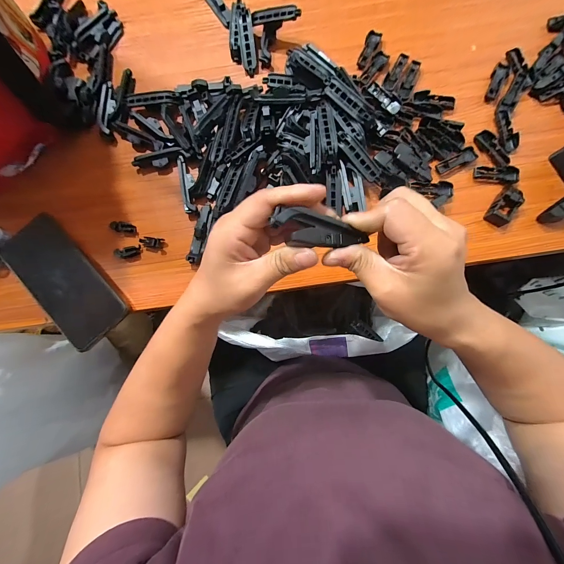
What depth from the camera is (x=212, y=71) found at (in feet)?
1.156

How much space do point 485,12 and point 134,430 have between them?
642 mm

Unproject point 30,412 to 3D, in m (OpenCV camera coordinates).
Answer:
(-0.519, 0.269, 0.549)

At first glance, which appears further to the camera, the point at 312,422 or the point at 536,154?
the point at 536,154

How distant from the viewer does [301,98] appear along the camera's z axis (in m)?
0.308

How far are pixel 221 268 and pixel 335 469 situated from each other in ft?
0.546

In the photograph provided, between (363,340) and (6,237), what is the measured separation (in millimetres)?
463

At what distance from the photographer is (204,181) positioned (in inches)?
12.89

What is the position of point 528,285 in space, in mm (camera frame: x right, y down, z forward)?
(477, 8, 516)

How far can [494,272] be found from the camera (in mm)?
615

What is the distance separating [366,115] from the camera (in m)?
0.298

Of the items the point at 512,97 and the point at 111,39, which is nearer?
the point at 512,97

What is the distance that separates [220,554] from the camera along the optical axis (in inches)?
5.99

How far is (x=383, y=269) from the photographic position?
177mm

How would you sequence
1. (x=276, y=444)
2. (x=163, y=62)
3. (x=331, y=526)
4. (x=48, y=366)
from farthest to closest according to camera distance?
(x=48, y=366) > (x=163, y=62) > (x=276, y=444) > (x=331, y=526)

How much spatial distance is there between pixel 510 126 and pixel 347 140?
20.3 centimetres

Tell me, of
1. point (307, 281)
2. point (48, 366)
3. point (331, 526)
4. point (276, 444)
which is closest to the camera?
point (331, 526)

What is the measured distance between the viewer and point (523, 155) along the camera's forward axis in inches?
12.80

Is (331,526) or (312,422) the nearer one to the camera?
(331,526)

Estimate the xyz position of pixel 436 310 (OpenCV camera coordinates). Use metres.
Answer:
(0.097, 0.018, 0.167)

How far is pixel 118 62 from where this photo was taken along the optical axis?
36.3 centimetres

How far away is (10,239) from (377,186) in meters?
0.455

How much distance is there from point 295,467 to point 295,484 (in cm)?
1.1
